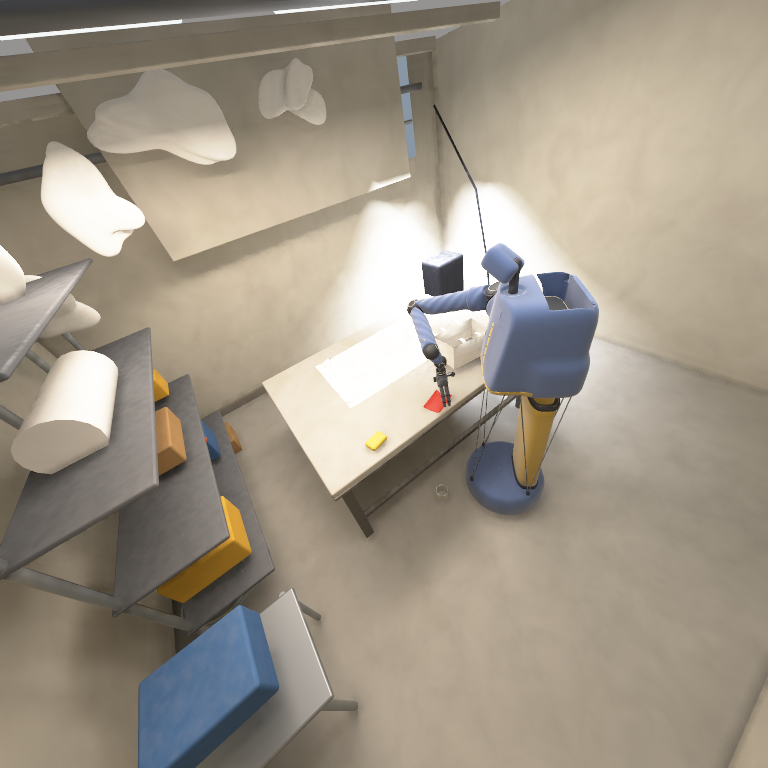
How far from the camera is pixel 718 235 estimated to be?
2161mm

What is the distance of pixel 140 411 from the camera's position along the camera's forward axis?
4.807 feet

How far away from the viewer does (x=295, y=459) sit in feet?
9.396

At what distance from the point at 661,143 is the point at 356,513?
11.409ft

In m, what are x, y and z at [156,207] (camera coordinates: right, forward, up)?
(-1.750, 2.232, 1.358)

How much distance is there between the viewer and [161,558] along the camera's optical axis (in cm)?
139.6

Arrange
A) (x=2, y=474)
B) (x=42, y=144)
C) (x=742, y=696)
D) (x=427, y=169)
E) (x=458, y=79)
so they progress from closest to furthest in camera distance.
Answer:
(x=742, y=696) < (x=2, y=474) < (x=42, y=144) < (x=458, y=79) < (x=427, y=169)

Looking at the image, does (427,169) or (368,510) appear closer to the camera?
(368,510)

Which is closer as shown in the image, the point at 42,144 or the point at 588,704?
the point at 588,704

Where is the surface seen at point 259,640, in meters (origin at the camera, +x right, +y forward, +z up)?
(-0.506, 1.179, -1.042)

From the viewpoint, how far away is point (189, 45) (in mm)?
1533

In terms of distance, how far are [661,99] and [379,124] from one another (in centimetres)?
222.9

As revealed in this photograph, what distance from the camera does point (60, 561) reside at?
1.543 metres

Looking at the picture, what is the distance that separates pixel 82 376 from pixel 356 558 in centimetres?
195.4

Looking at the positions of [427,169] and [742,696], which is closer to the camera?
[742,696]

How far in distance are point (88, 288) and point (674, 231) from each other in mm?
4871

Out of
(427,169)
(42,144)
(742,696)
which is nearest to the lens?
(742,696)

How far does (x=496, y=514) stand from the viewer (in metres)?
2.116

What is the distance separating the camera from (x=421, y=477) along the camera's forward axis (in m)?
2.452

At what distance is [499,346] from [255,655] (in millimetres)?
1562

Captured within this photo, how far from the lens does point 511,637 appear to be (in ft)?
5.326

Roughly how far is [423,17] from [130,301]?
3255 millimetres

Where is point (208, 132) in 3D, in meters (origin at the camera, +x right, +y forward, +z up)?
(-1.212, 2.004, 1.737)
